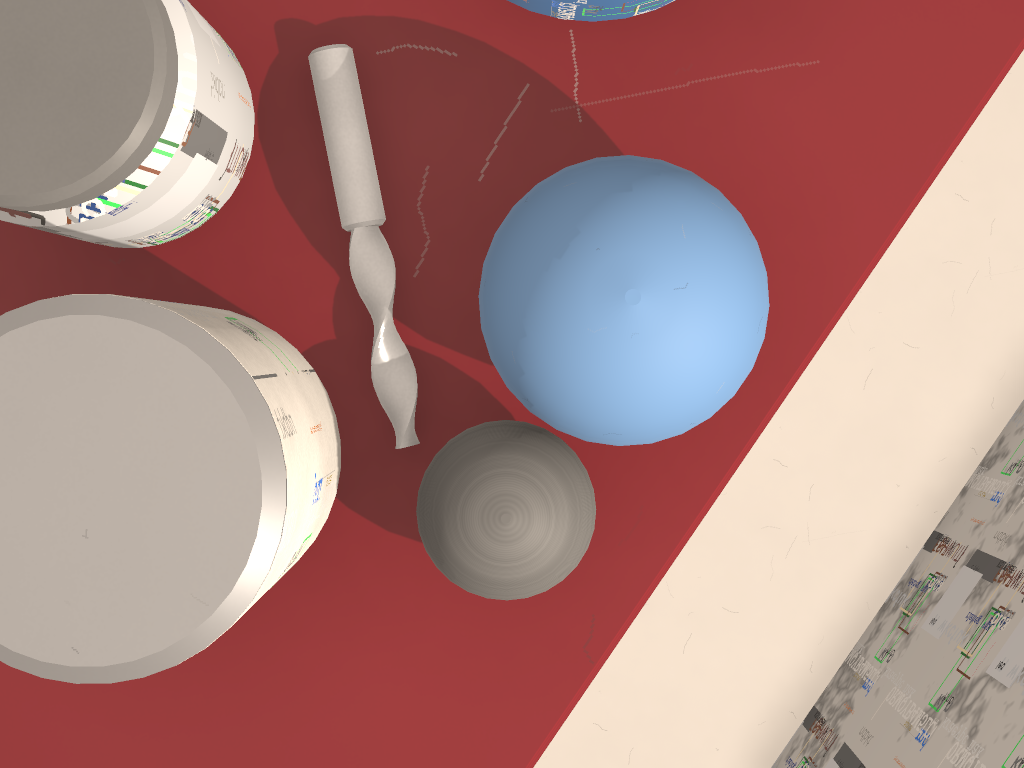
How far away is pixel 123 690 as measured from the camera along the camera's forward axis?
0.430 meters

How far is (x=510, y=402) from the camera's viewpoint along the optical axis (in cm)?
42.8

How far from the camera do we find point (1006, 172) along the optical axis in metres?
1.349

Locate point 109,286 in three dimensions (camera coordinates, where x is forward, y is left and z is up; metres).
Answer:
(0.428, 0.101, 0.024)

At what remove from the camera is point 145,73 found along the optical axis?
325 millimetres

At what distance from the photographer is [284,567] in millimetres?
362

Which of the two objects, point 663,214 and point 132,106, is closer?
point 132,106

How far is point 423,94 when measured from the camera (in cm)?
42.6

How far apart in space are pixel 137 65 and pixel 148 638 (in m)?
0.108

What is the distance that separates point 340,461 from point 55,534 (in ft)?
0.370

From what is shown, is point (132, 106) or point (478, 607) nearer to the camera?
point (132, 106)

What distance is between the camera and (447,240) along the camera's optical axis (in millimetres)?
427

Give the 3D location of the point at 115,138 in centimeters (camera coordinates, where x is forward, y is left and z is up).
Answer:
(32.5, 7.6, 4.7)

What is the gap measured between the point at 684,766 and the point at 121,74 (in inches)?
43.99

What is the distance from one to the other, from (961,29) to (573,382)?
0.473ft

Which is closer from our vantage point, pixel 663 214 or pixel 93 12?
pixel 93 12

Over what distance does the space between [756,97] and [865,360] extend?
0.953 m

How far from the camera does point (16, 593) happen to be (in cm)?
31.9

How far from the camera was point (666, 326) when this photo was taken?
362mm

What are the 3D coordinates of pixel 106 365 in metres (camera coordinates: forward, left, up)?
(0.318, 0.076, 0.003)

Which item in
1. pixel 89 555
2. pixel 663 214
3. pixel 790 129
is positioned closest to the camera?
pixel 89 555

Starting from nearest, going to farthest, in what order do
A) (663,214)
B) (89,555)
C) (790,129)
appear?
(89,555) < (663,214) < (790,129)

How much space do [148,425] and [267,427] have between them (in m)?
0.022
